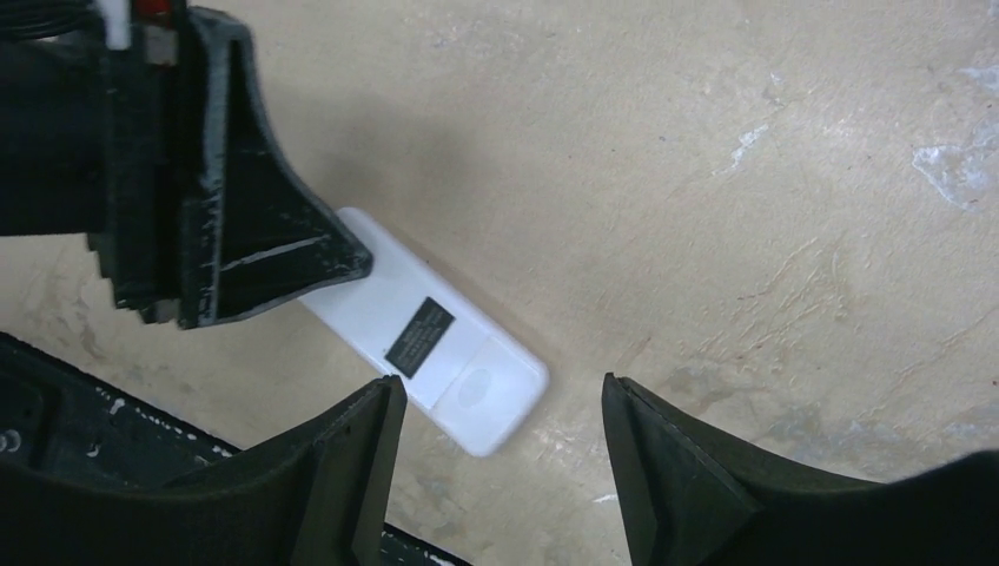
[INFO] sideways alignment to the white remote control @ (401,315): left: 4.8 cm
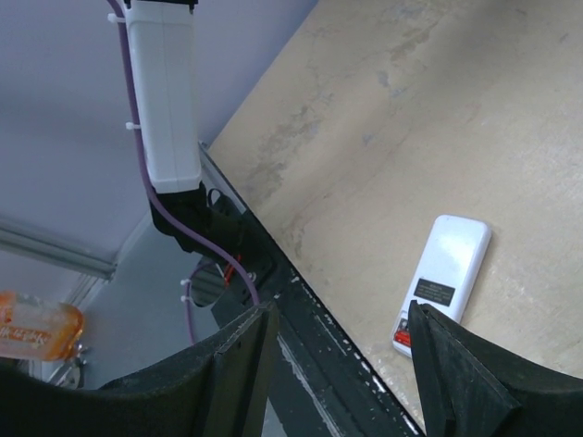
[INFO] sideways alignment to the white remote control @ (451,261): right: 9.4 cm
